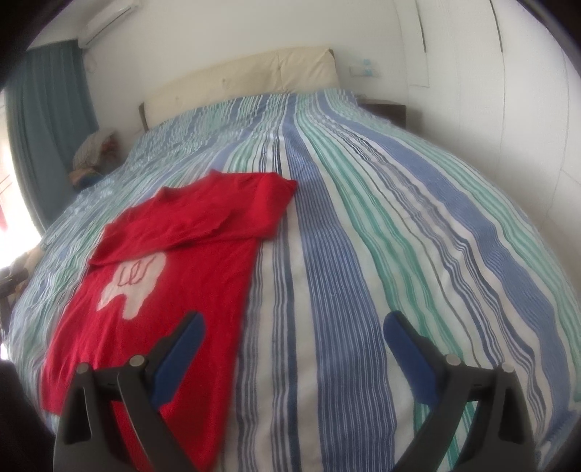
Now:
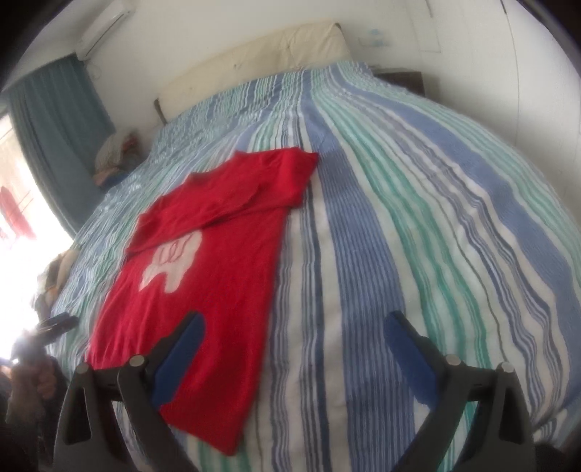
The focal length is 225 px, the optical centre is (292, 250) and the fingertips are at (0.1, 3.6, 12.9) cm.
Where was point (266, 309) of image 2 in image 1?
[233, 354]
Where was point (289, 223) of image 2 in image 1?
[261, 257]
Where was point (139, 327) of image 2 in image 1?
[95, 352]
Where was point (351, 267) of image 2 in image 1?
[328, 312]
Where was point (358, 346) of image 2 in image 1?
[335, 401]
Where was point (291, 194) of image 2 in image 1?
[264, 224]
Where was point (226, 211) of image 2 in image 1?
[194, 235]
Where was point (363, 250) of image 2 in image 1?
[342, 294]
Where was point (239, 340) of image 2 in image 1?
[203, 384]
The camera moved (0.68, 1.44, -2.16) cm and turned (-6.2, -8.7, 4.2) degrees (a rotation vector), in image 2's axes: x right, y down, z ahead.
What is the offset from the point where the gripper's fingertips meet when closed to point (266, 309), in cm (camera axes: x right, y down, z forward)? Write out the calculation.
Match in image 1: (233, 354)
Lens distortion: too large to triangulate
Depth ≈ 20.1 cm
Right of the camera ≈ -2.4 cm
Down from the camera ≈ 5.4 cm
From the fingertips = (right, down, depth) - fingertips = (-2.4, 5.4, 20.1) - (0.1, 3.6, 12.9) = (-2.5, 1.8, 7.2) cm
Is that point where the fingertips would close? no
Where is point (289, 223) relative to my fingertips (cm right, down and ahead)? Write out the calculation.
Match in image 1: (261, 257)
Lens distortion: small
With the camera's turn undone = (261, 257) rotated by (6.2, 8.7, -4.2) degrees = (295, 234)
Shift in y = 234 - 223 = 11 px
Pixels from centre = 234 - 250 = -16 px
Depth = (focal length × move down - pixels from centre × move ahead) / shift = (225 × 1.44 - (-16) × (-2.16)) / 11 = (324 - 34.56) / 11 = 289.44 / 11 = 26.3 cm
Right of the camera = (x - centre x) × depth / focal length = (289 - 292) × 26.3 / 225 = -0.4 cm
Down from the camera = (y - centre y) × depth / focal length = (223 - 250) × 26.3 / 225 = -3.2 cm
From the fingertips = (right, down, depth) - fingertips = (-0.4, -3.2, 26.3) - (0.1, 3.6, 12.9) = (-0.5, -6.8, 13.4) cm
Is that point where the fingertips would close? no
